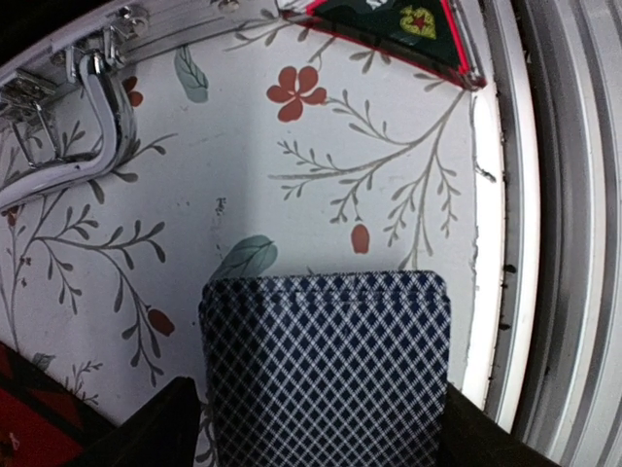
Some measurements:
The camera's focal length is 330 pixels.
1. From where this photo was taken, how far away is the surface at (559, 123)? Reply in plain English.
I'd say 10.0 cm.
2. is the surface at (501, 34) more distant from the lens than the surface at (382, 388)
yep
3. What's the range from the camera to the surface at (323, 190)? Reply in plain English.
I'd say 9.6 cm.
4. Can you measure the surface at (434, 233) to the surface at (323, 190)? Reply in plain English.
I get 3.6 cm.
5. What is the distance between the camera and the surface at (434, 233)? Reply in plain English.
About 9.4 cm from the camera.
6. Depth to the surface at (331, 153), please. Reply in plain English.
Looks like 9.6 cm.
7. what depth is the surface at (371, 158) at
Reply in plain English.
The camera is 9.5 cm from the surface at (371, 158).
